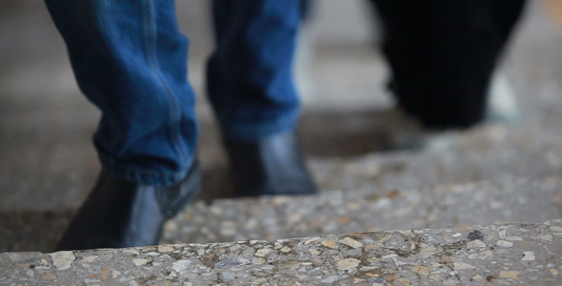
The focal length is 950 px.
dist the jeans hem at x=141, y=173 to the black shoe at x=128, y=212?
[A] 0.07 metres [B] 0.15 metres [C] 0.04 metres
A

